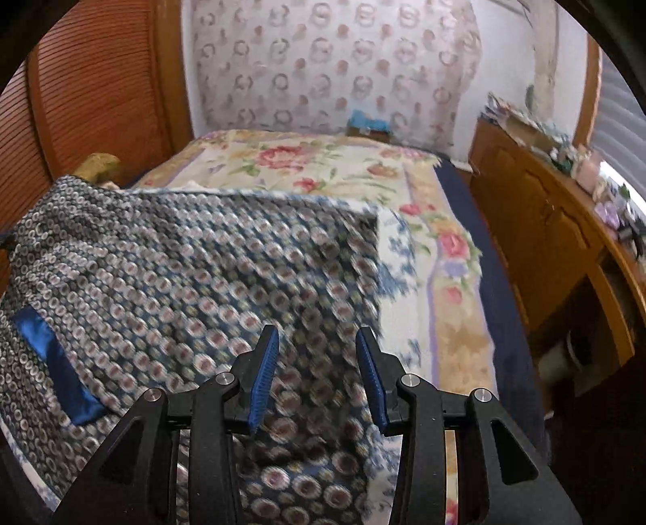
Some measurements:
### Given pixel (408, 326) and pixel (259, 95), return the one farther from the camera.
pixel (259, 95)

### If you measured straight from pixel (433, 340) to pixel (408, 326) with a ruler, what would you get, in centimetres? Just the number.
33.7

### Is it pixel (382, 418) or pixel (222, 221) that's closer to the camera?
pixel (382, 418)

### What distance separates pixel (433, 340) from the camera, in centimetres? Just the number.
46.4

